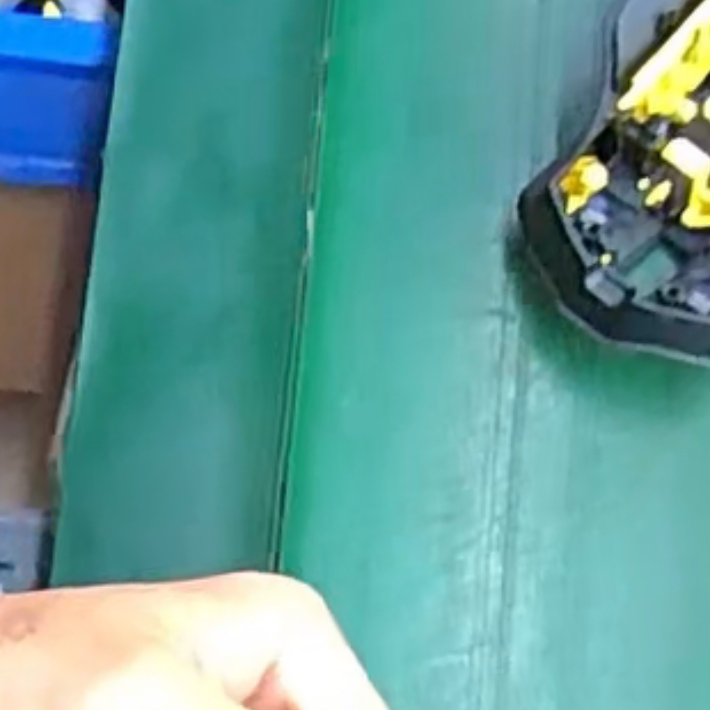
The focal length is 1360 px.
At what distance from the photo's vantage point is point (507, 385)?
1.051ft

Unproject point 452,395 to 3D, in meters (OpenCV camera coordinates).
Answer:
(0.022, 0.010, 0.318)

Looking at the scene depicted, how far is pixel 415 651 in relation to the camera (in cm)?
30.0

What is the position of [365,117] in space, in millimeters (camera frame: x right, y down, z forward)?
(2, -57, 345)

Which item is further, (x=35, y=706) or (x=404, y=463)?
(x=404, y=463)

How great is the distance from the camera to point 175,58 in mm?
339

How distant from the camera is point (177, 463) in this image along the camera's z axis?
308 mm

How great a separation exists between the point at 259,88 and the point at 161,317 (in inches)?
2.50

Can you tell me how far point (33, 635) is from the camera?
22.8 cm

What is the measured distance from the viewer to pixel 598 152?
31.8cm

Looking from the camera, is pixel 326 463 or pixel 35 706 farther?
pixel 326 463

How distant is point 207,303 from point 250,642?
4.24 inches

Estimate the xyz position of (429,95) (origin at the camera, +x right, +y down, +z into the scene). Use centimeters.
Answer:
(1.8, -6.3, 34.6)

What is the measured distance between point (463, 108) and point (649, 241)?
2.25 inches

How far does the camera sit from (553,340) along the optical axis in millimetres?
326

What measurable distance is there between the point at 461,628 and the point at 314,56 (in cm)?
14.6

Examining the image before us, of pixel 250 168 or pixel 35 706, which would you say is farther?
pixel 250 168

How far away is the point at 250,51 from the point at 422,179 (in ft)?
0.173

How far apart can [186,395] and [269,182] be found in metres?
0.058

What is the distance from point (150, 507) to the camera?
11.95 inches

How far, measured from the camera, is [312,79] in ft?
1.139
